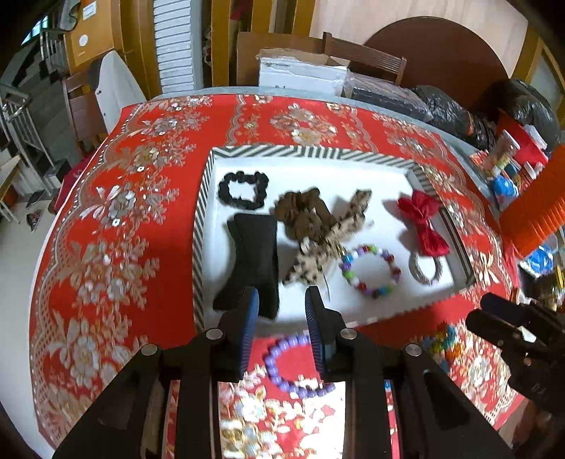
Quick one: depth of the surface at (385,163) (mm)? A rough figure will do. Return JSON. {"estimate_mm": 307}
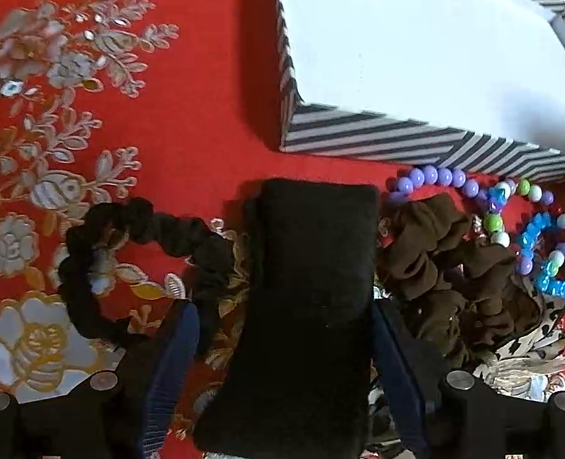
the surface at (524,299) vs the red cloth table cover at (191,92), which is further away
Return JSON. {"estimate": "red cloth table cover at (191,92)"}
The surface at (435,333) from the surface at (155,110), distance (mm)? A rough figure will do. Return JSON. {"estimate_mm": 158}
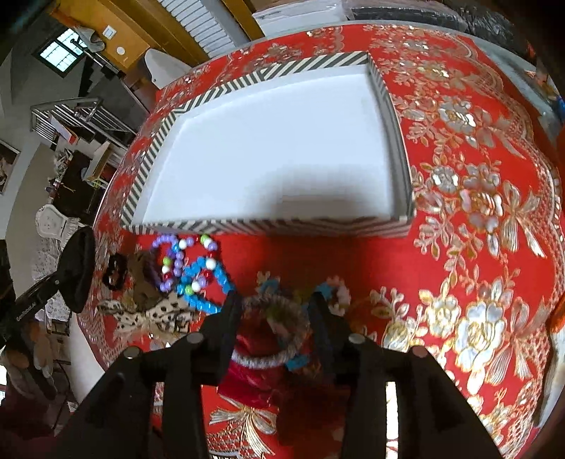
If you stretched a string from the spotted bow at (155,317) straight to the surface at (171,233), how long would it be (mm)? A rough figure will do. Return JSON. {"estimate_mm": 95}
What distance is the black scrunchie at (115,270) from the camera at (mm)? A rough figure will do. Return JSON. {"estimate_mm": 290}
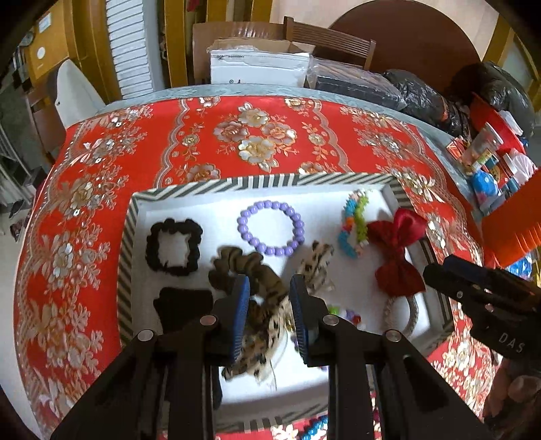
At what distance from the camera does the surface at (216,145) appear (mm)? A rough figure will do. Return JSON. {"estimate_mm": 280}
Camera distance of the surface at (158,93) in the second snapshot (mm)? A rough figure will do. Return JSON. {"estimate_mm": 171}
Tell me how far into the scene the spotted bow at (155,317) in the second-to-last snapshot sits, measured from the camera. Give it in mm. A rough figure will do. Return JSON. {"estimate_mm": 190}
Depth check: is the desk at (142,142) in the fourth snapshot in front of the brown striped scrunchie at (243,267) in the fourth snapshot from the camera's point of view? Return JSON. {"estimate": false}
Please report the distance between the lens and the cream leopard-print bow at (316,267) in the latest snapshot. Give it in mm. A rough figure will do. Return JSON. {"estimate_mm": 169}
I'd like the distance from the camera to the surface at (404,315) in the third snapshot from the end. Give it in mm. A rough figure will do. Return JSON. {"estimate_mm": 146}
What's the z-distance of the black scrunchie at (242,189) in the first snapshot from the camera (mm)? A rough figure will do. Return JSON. {"estimate_mm": 269}
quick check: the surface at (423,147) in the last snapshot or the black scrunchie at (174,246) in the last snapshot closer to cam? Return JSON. {"estimate": "black scrunchie at (174,246) in the last snapshot"}
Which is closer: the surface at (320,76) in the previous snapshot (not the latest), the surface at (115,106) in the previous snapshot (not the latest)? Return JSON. {"estimate": "surface at (320,76) in the previous snapshot (not the latest)"}
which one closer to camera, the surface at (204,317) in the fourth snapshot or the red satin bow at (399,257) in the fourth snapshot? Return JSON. {"estimate": "surface at (204,317) in the fourth snapshot"}
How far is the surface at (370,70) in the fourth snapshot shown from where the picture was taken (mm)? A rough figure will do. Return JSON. {"estimate_mm": 628}
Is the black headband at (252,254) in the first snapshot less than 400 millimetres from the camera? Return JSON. {"estimate": true}
